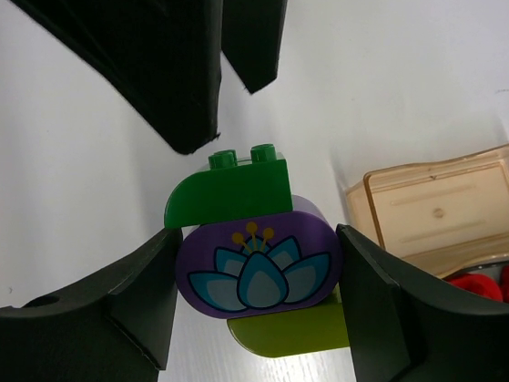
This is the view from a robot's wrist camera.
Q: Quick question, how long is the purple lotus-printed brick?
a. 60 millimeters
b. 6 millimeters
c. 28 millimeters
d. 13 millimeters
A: a.
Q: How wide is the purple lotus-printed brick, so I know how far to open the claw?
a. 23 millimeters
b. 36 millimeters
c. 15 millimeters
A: b.
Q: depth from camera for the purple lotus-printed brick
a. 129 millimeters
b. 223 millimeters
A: a.
